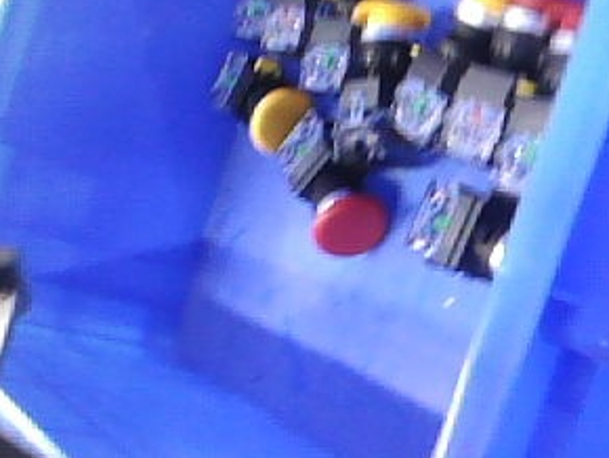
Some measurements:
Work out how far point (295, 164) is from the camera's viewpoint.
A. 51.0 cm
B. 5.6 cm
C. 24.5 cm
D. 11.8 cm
A. 51.0 cm
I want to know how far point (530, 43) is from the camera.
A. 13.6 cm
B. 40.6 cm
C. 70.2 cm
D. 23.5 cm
B. 40.6 cm
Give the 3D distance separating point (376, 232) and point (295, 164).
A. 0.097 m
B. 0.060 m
B. 0.060 m
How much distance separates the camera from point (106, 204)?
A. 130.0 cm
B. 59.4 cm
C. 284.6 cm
B. 59.4 cm
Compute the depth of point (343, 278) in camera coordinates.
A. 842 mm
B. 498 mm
B. 498 mm
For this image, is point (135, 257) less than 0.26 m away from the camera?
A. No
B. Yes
A. No
